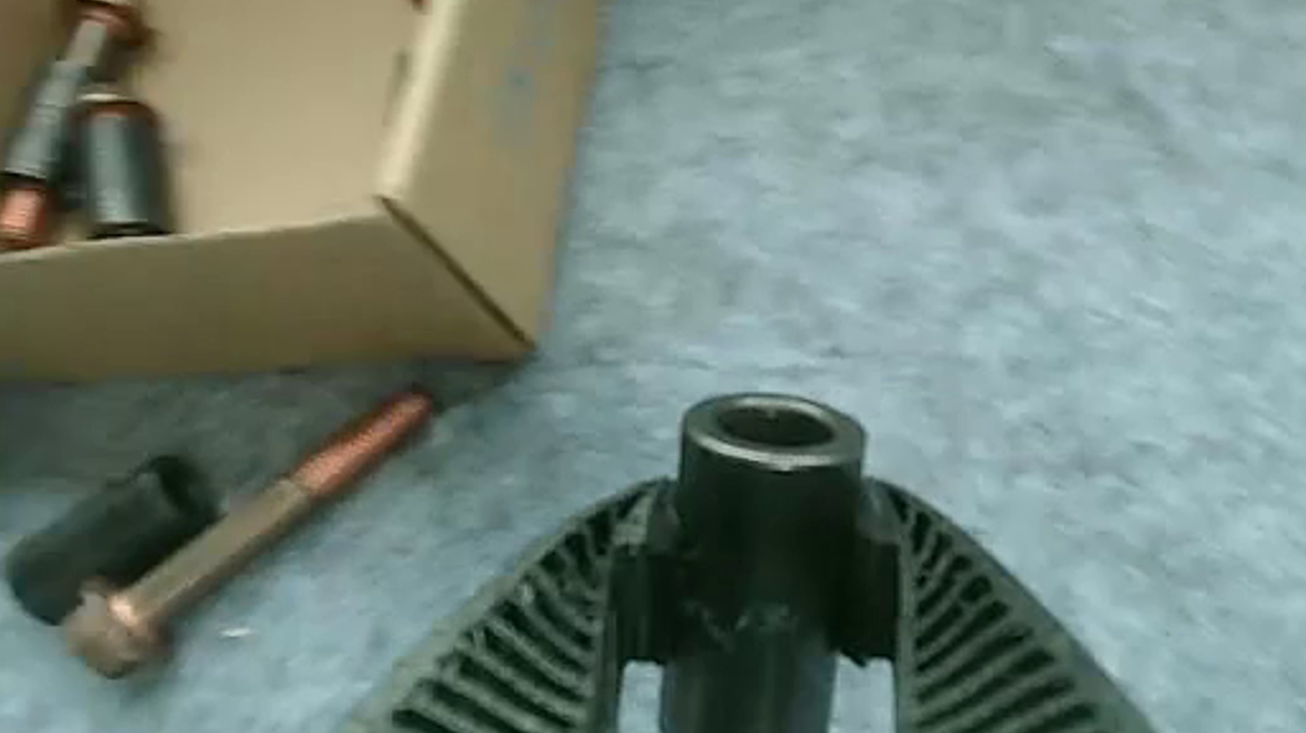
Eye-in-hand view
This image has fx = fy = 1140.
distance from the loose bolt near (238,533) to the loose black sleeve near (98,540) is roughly 2.7 cm
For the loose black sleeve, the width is 1.9 cm.
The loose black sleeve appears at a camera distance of 21.6 cm.
